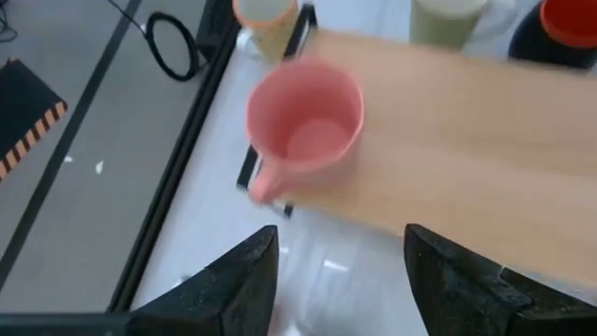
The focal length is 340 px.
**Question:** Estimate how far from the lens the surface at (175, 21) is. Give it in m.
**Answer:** Estimated at 1.520 m.

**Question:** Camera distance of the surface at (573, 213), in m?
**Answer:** Its depth is about 0.278 m.

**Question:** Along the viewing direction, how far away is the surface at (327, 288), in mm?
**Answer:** About 447 mm.

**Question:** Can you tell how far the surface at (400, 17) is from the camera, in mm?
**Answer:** Depth: 543 mm.

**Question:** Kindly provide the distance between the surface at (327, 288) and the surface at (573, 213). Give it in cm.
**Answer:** Around 28.7 cm, point to point.

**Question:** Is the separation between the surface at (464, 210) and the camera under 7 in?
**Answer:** No.

